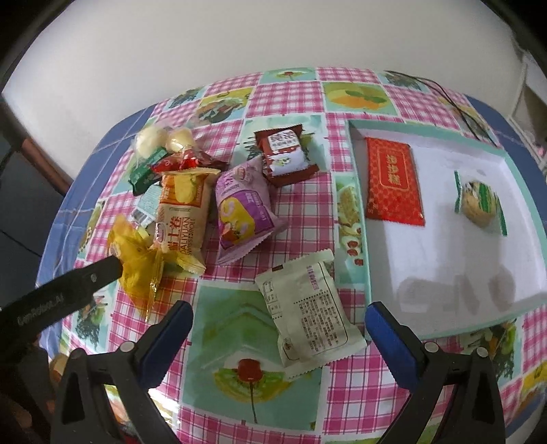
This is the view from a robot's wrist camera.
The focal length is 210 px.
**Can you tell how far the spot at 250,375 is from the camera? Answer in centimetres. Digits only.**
14.2

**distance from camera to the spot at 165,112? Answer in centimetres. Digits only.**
38.1

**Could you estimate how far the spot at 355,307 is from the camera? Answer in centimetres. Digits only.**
15.6

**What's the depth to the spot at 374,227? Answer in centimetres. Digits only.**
17.9

